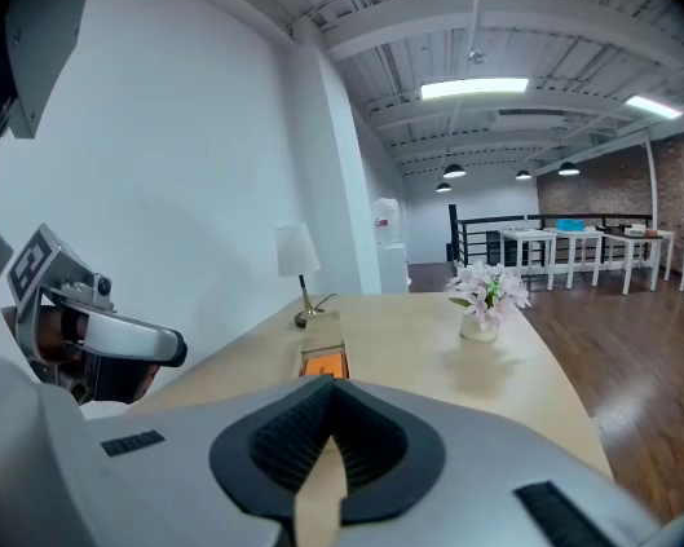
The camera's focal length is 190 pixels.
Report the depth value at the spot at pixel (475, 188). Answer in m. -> 4.23
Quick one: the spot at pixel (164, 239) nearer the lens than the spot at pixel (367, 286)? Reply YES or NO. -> YES
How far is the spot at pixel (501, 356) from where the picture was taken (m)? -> 0.37
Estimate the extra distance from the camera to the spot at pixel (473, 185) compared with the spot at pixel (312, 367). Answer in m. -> 3.86
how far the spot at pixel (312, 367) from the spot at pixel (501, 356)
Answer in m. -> 0.44
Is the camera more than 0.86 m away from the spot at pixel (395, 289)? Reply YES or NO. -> YES
